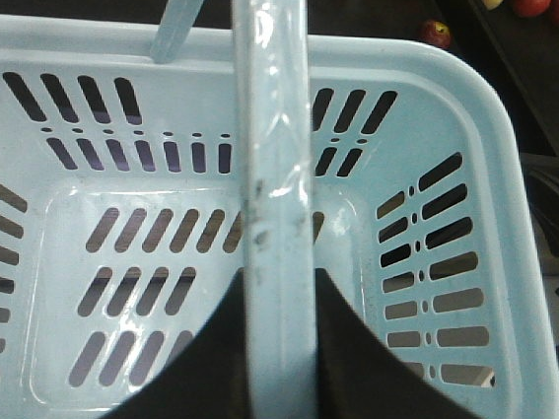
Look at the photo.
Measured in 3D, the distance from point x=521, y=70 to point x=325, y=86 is 43.1 inches.
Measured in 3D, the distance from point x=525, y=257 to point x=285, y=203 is 6.0 inches.
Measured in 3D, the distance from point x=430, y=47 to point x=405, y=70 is 0.6 inches.
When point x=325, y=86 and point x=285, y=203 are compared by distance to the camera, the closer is point x=285, y=203.
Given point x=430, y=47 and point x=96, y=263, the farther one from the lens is point x=96, y=263.
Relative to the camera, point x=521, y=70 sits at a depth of 44.9 inches.
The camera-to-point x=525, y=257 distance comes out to 8.0 inches.
